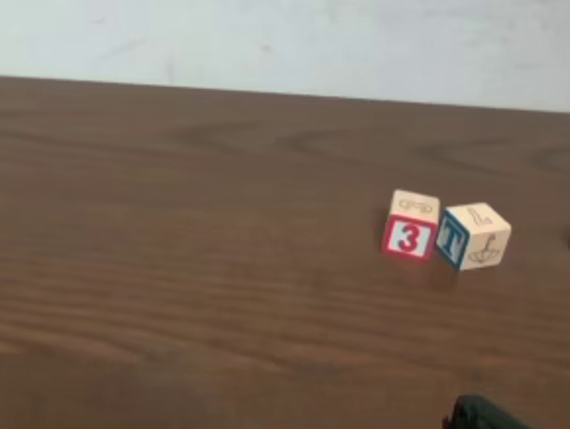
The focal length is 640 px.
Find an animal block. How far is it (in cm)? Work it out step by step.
Pixel: (472, 241)
Endpoints: (439, 236), (510, 236)
Apparent span = 510 − 439 = 71 px
Real span ≈ 4.1 cm
Distance = focal length × real span ÷ apparent span = 640 × 4.1 ÷ 71 = 37.0 cm
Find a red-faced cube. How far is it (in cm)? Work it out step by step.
Pixel: (415, 209)
Endpoints: (405, 255), (417, 194)
Apparent span = √((417 − 405)² + (255 − 194)²) = 62 px
Real span ≈ 4.0 cm
Distance = focal length × real span ÷ apparent span = 640 × 4.0 ÷ 62 = 41.3 cm
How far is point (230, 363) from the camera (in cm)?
32.4
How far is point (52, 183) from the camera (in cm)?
46.1
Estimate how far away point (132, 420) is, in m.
0.293
